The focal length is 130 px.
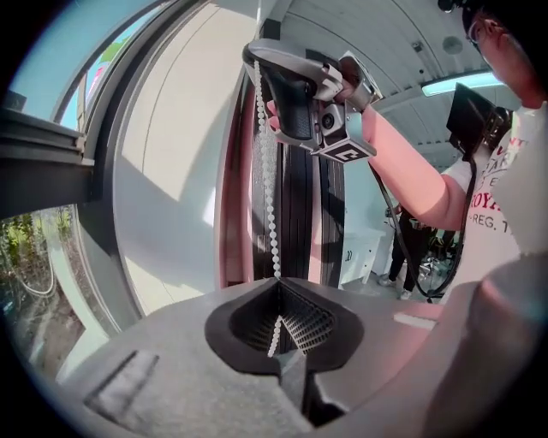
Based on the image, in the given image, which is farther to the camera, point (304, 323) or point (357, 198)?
point (357, 198)

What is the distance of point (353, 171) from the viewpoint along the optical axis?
158.6cm

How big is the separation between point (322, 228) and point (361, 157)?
409 mm

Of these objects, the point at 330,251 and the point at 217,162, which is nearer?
the point at 217,162

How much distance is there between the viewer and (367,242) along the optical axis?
54.48 inches

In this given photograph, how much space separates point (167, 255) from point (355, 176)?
2.06m

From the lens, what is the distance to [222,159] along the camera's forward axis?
0.23 m

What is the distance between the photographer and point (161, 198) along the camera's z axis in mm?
207

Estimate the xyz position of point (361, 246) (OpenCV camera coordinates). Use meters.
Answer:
(1.041, 0.359, 1.350)

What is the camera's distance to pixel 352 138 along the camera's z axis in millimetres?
118

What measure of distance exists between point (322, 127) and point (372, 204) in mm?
2194

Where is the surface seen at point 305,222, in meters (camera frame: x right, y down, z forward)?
(0.121, 0.024, 0.497)

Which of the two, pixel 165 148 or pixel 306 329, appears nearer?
pixel 306 329

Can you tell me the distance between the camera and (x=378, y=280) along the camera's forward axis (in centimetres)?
157.9

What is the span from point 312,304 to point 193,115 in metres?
0.34

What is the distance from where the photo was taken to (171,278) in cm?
23.7

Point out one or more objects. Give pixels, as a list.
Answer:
- bead chain [269,170]

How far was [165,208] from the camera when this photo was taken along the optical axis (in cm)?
21.3
